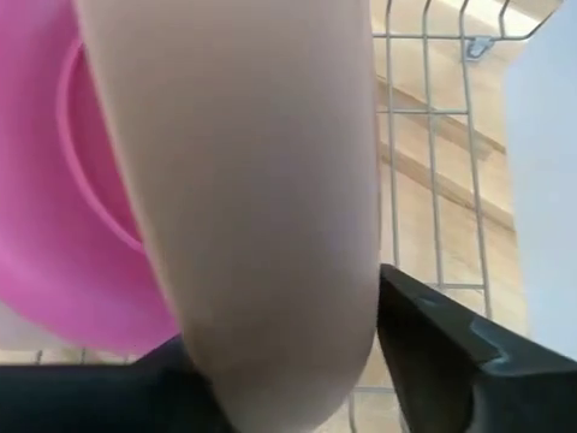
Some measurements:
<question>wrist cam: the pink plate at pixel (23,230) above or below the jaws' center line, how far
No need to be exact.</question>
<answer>Jog 9 millimetres up.</answer>
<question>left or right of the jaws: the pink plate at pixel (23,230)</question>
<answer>The pink plate at pixel (23,230)? left.</answer>
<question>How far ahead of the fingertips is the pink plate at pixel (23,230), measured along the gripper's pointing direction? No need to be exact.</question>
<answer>Looks like 15 millimetres.</answer>
